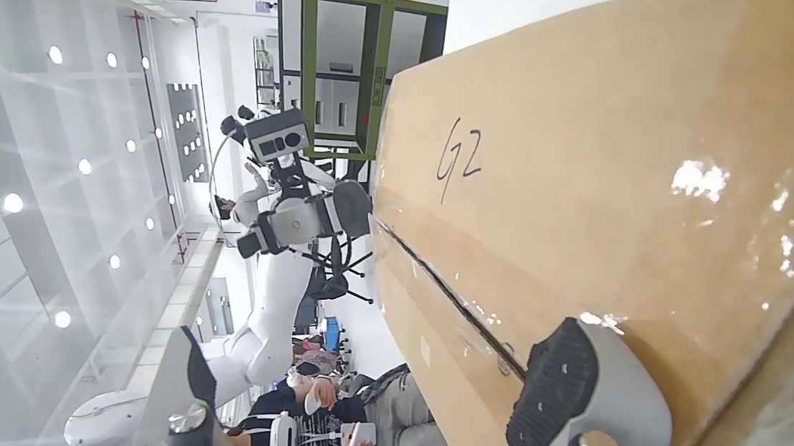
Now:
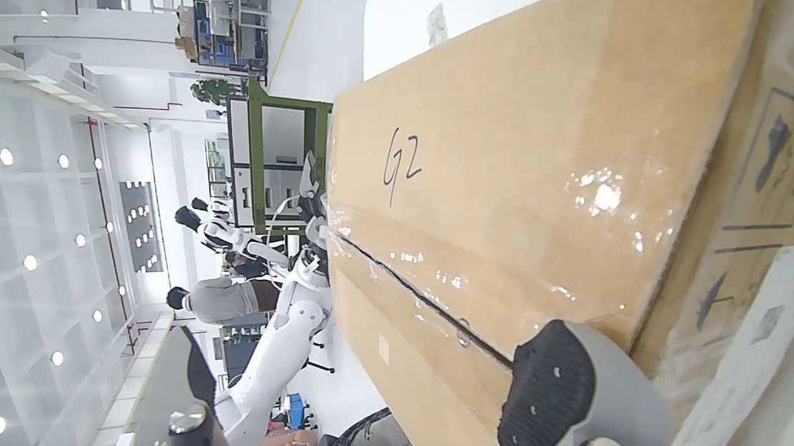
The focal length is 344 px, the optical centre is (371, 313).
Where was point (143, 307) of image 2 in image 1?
[192, 217]
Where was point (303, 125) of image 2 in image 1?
[363, 26]
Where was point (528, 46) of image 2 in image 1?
moved
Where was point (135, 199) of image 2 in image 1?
[182, 103]
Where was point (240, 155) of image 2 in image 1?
[291, 60]
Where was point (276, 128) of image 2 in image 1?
[332, 27]
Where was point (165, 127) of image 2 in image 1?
[212, 22]
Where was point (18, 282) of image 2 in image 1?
[75, 187]
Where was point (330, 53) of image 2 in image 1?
out of view
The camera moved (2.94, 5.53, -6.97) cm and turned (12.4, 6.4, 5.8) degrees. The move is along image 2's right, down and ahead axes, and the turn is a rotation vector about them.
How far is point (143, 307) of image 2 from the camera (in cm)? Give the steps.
Same point in image 1: (192, 217)
Lens distortion: small
Without the rotation = (192, 217) rotated by (-12.4, -6.4, -5.8) degrees = (141, 311)
Shift in y = 311 − 307 = 4 px, too small to triangulate
Depth ≈ 633.8 cm
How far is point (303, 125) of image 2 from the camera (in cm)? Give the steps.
Same point in image 1: (363, 26)
Lens distortion: too large to triangulate
Depth ≈ 177.3 cm
